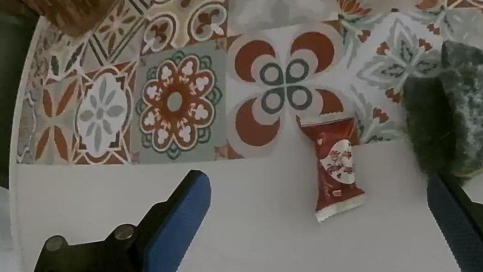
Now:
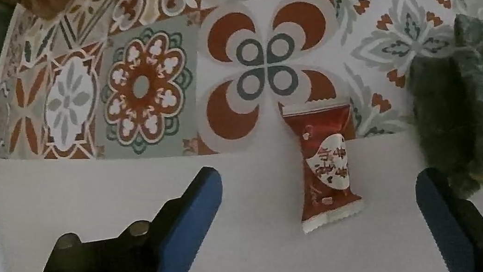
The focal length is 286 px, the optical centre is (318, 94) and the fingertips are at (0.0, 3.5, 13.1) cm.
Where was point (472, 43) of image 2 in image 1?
[454, 65]
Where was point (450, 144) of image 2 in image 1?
[438, 149]
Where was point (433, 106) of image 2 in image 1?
[423, 118]
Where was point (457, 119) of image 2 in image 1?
[443, 129]
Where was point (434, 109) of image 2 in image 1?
[424, 121]
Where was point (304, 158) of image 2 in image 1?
[318, 159]
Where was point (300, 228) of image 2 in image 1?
[314, 217]
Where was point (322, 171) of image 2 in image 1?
[333, 169]
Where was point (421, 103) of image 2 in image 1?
[413, 116]
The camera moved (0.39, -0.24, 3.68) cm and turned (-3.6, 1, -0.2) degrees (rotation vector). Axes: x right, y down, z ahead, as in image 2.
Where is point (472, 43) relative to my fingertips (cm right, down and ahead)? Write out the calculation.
Match in image 1: (454, 65)
Lens distortion: too large to triangulate
Depth: about 14.7 cm
Right of the camera: about 8.9 cm
Down from the camera: about -3.0 cm
From the fingertips = (right, down, depth) - fingertips = (8.9, -3.0, 14.7) - (0.0, 3.5, 13.1) = (8.9, -6.5, 1.6) cm
Would the fingertips close on that exact spot? no
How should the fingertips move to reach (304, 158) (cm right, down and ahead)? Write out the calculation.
Match in image 1: (318, 159)
Lens distortion: small
Without the rotation = (318, 159) rotated by (3.6, -1, 0.2) degrees = (313, 140)
Shift in y = 140 - 158 = -18 px
Pixels from centre = 140 - 94 = 46 px
Depth = (focal length * move down - pixels from centre * move ahead) / shift = (286 * (-0.24) - 46 * 3.68) / (-18) = (-68.64 - 169.28) / (-18) = -237.92 / (-18) = 13.2 cm
Right of the camera = (x - centre x) * depth / focal length = (304 - 318) * 13.2 / 286 = -0.6 cm
Down from the camera = (y - centre y) * depth / focal length = (158 - 94) * 13.2 / 286 = 3.0 cm
From the fingertips = (right, down, depth) - fingertips = (-0.6, 3.0, 13.2) - (0.0, 3.5, 13.1) = (-0.6, -0.5, 0.1) cm
Would the fingertips close on that exact spot? yes
